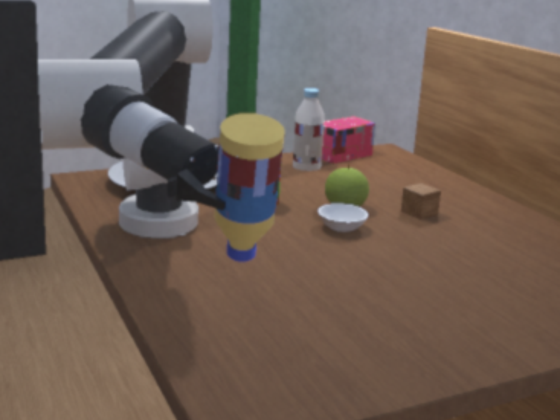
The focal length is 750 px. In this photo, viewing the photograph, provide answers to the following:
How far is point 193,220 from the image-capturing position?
4.042ft

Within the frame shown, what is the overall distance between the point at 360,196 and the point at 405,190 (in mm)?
86

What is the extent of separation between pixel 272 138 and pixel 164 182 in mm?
553

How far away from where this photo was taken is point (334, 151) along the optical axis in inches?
64.00

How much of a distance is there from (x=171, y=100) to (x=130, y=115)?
1.118ft

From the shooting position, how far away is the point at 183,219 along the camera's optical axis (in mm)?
1210

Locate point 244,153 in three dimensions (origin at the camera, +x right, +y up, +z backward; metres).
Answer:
(-0.031, 0.050, -0.665)

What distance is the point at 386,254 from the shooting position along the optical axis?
1.20m

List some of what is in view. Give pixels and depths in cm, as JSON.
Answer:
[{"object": "box", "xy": [347, 139], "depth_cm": 163.9}, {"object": "block", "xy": [420, 200], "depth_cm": 133.9}, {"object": "bowl", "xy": [342, 214], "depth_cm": 131.8}, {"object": "bottle", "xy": [247, 180], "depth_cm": 68.2}]

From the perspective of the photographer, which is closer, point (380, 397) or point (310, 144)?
point (380, 397)

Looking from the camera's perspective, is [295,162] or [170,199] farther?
[295,162]

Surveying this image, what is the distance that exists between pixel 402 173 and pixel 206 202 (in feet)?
3.11

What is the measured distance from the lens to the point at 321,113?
1550mm

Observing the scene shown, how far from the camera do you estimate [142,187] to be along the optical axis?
1195mm

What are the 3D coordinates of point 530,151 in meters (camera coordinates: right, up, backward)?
(0.504, 0.117, -1.520)

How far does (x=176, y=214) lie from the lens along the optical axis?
121.2 centimetres

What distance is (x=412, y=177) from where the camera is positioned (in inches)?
61.92

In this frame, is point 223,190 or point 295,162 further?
point 295,162
